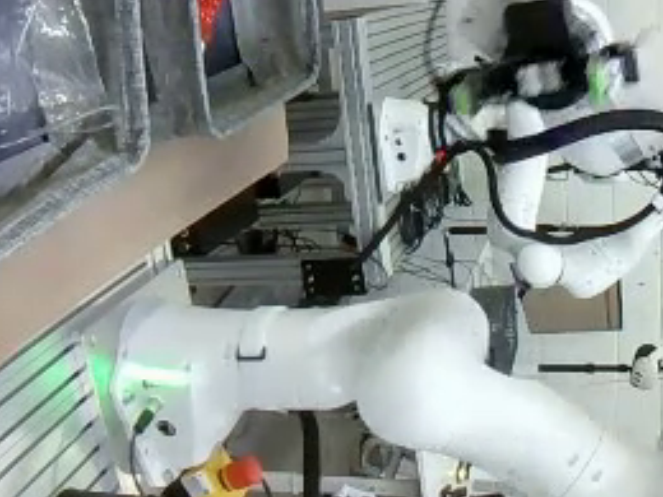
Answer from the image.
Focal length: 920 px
Seen from the camera, the cup located at <47, 59> lies at a depth of 0.660 m.
Seen from the camera, the point at <164, 52> lies at a depth of 0.747 m.
The z-distance from the camera to the point at <187, 475> is 1.085 m.
